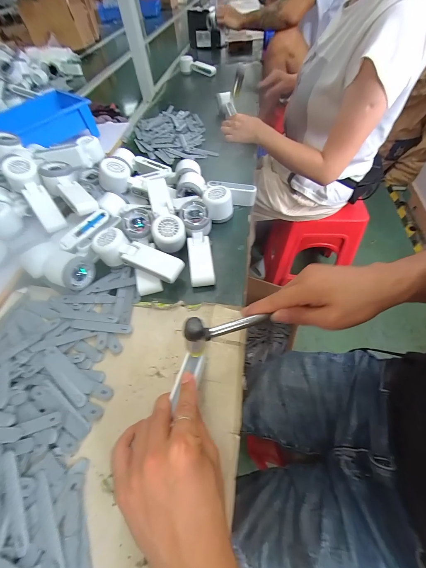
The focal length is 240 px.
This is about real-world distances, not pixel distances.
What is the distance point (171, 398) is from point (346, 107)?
63.6cm

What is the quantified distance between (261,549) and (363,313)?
40.7cm

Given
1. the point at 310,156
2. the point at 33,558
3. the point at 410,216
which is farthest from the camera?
the point at 410,216

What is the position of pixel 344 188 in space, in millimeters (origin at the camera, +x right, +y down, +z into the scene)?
(394, -288, 706)

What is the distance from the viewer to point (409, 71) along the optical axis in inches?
16.92

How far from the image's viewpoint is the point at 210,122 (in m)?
0.73

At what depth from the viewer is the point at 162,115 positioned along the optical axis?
765 millimetres

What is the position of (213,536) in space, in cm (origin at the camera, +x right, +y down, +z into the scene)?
(0.0, 19.5, 18.2)

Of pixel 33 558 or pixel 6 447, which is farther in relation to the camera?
pixel 6 447

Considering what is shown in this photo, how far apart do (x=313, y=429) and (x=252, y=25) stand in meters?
1.46

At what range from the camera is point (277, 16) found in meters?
0.88

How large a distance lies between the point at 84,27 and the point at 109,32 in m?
0.44

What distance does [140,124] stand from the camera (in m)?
0.74

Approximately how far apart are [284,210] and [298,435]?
2.064 ft

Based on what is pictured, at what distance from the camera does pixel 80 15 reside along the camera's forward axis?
1.47 meters

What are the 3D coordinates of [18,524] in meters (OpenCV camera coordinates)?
(-0.198, 0.244, 0.239)

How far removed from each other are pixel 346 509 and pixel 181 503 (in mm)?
310

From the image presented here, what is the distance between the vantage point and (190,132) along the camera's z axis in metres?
0.70

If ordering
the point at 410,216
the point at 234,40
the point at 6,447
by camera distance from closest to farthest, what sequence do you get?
the point at 6,447, the point at 234,40, the point at 410,216

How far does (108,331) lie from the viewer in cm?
35.7

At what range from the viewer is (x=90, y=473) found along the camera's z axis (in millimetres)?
266

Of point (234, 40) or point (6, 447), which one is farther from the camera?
point (234, 40)
